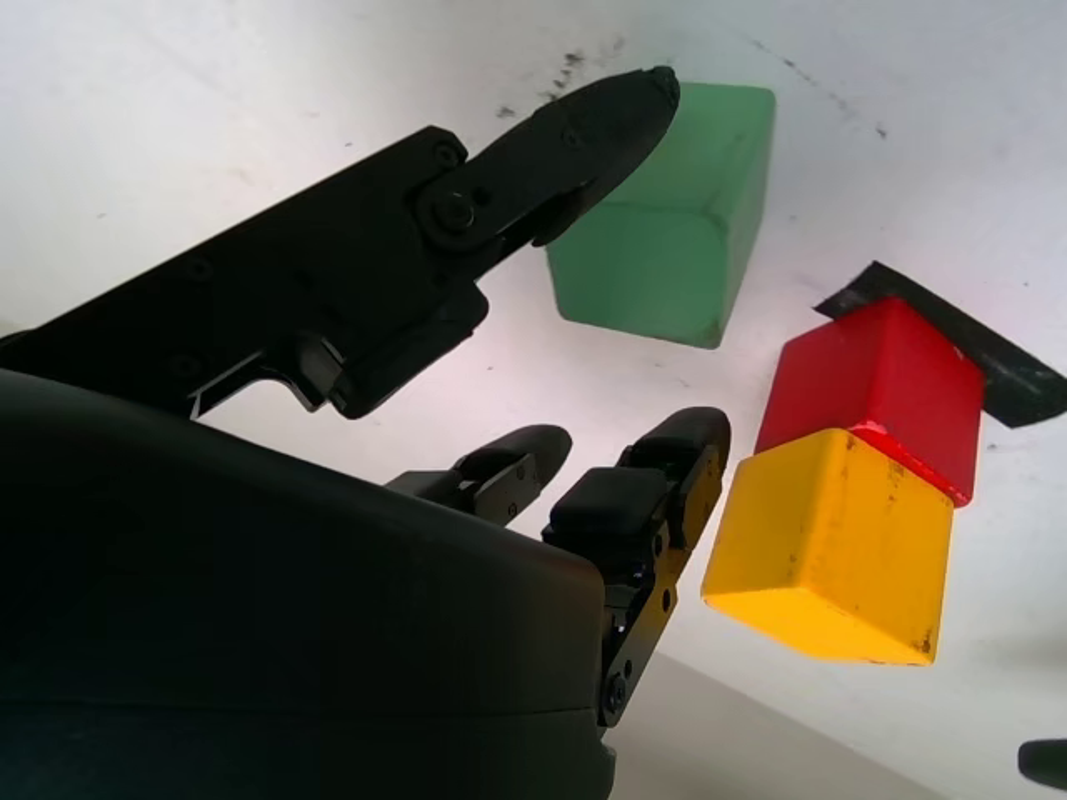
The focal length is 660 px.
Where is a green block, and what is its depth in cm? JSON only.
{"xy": [666, 215], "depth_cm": 14.6}
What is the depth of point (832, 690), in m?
0.603
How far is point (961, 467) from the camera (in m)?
0.191
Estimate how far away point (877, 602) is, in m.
0.168
